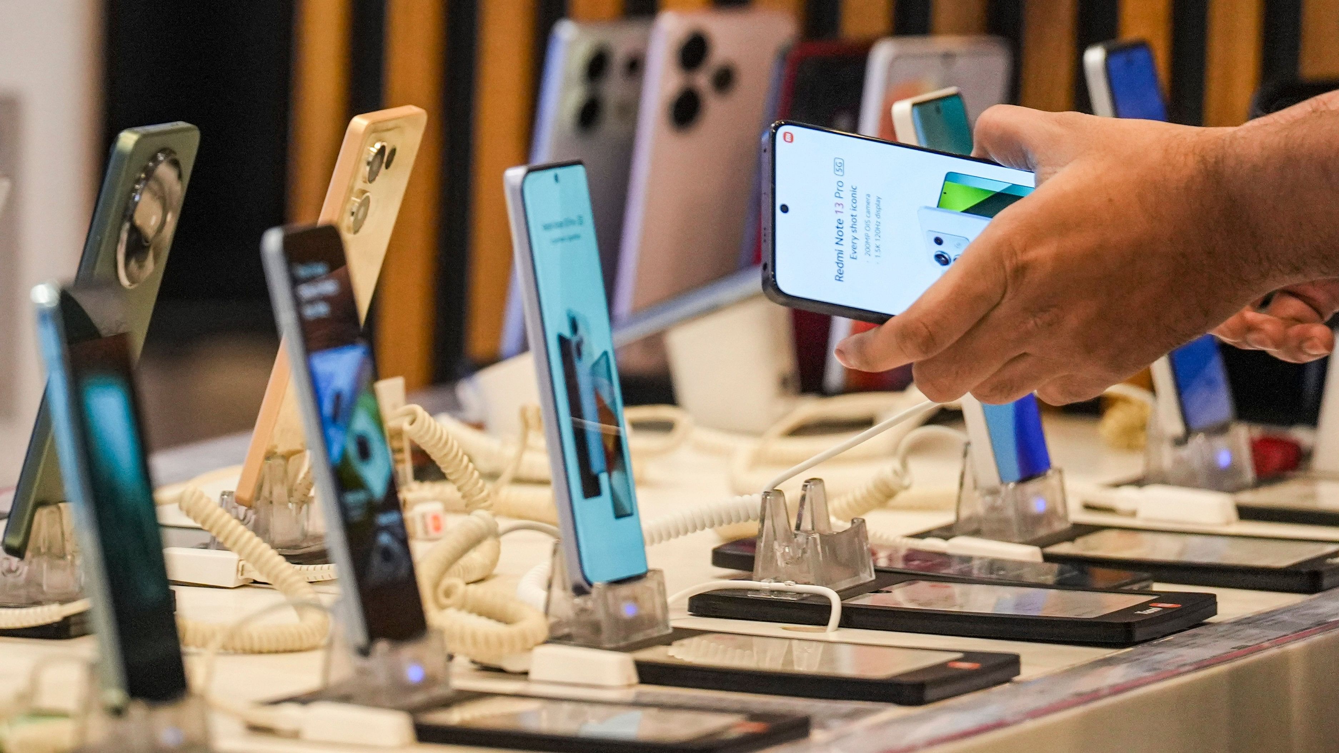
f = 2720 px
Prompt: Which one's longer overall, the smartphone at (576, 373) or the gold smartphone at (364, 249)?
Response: I think the gold smartphone.

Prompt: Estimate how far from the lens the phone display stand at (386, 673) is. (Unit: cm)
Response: Around 89.2 cm.

